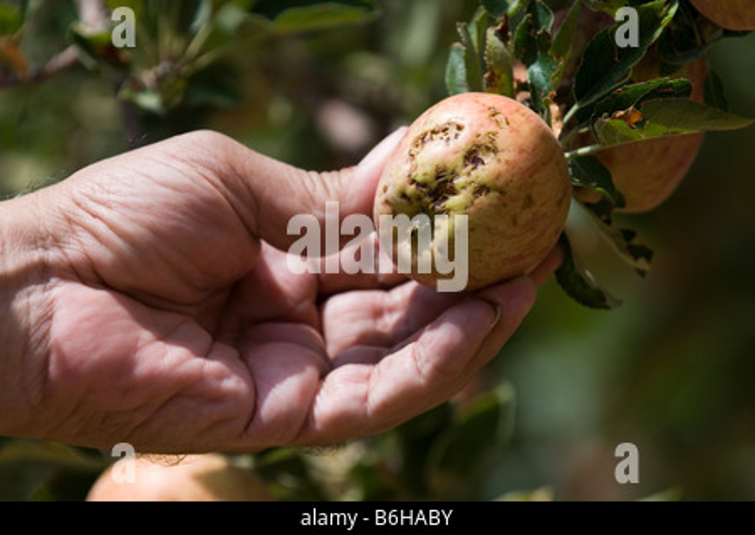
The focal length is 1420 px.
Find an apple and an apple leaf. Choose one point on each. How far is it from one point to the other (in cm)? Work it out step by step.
Apple: pixel (480, 185), depth ≈ 45.8 cm
Apple leaf: pixel (635, 98), depth ≈ 45.3 cm
Gap across the image ≈ 5.6 cm
Depth gap = 45.8 − 45.3 = 0.5 cm
Distance = √(gap across the image² + depth gap²) = √(5.6² + 0.5²) = 5.6 cm
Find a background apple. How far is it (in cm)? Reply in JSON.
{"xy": [180, 482], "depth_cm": 59.6}
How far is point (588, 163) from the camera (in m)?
0.476
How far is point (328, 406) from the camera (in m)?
0.500
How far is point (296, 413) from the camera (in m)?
0.501
